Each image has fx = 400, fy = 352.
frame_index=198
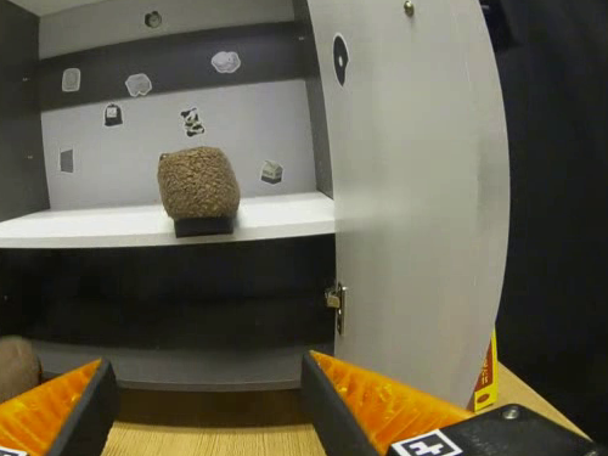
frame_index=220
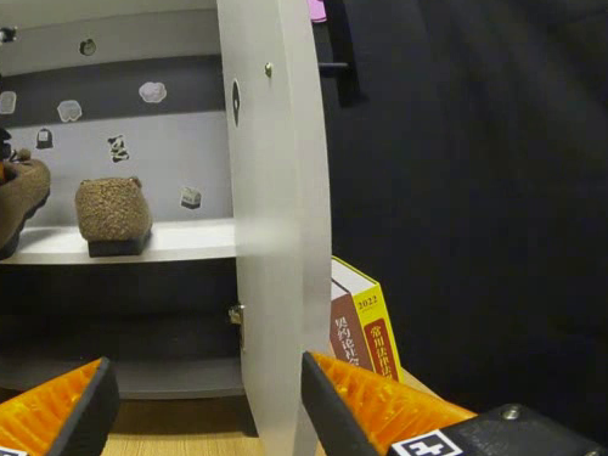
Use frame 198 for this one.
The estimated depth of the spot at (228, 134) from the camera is 0.626 m.
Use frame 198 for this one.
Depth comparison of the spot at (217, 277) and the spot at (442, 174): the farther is the spot at (217, 277).
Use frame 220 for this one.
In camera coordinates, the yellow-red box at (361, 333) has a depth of 0.512 m.
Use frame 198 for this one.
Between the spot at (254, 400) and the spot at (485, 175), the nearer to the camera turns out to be the spot at (485, 175).
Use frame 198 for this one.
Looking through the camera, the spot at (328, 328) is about 0.547 m away.
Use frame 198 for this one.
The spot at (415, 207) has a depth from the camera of 0.193 m.
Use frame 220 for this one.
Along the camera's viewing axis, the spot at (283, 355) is 0.215 m out.
